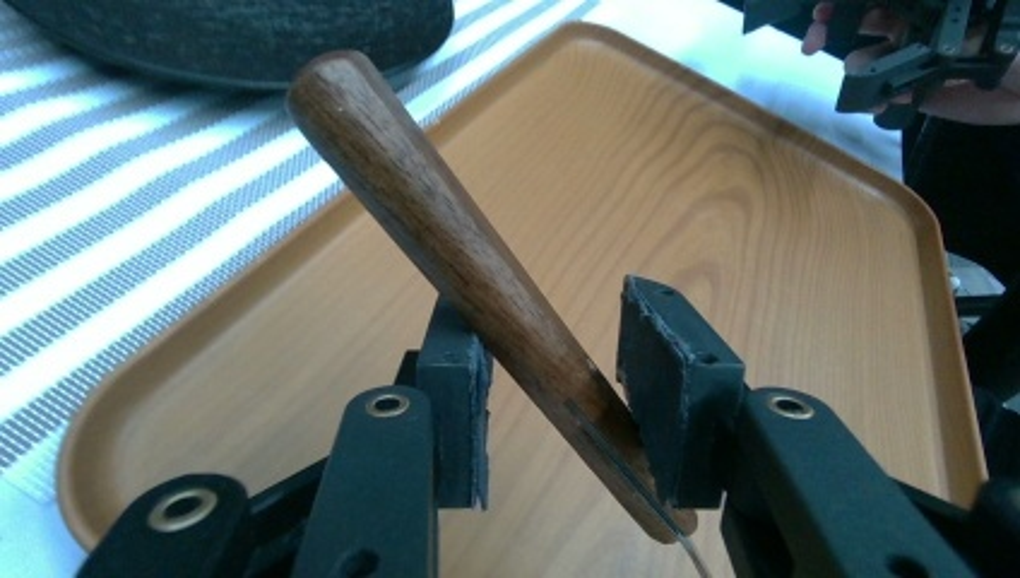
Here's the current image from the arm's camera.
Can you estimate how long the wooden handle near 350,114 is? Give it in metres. Around 0.097 m
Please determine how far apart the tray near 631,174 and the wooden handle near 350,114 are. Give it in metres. Around 0.226 m
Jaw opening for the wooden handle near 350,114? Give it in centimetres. Around 1.2 cm
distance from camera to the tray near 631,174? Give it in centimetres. Around 27.6 cm
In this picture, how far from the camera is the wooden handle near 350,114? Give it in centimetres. Around 7.1 cm
